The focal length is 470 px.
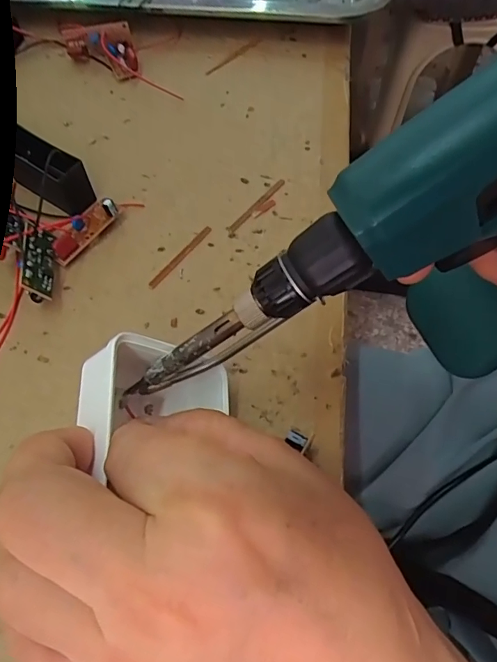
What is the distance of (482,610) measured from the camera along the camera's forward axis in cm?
29.3

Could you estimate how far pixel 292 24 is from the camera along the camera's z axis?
325mm

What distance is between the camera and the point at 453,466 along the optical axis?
361mm

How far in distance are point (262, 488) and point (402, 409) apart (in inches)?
11.54

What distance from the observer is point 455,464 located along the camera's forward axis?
1.184 feet

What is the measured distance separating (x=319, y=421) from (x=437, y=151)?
12.0cm

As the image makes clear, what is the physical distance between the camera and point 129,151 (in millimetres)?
282

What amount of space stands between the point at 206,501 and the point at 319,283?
74 mm

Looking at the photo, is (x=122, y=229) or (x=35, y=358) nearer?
(x=35, y=358)

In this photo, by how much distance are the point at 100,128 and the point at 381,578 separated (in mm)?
282

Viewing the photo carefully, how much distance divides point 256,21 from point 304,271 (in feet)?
0.858

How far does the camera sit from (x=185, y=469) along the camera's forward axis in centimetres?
11.8

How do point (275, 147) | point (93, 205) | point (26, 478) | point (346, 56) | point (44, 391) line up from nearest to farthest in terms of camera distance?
point (26, 478) → point (44, 391) → point (93, 205) → point (275, 147) → point (346, 56)

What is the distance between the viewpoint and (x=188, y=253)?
248 millimetres

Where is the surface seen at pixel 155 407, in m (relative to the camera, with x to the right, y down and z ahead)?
(-0.039, 0.032, 0.196)

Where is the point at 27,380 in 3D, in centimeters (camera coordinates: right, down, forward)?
(-10.2, 2.3, 21.7)

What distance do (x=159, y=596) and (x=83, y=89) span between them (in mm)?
309

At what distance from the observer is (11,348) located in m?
0.223

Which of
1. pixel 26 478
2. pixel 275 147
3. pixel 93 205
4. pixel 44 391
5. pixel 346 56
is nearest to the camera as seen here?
pixel 26 478

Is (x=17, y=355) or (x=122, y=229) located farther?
(x=122, y=229)

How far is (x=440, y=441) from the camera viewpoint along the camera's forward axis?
37.0cm

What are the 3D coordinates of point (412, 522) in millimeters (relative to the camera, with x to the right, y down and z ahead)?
(130, 152, 374)

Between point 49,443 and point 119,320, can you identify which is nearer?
point 49,443
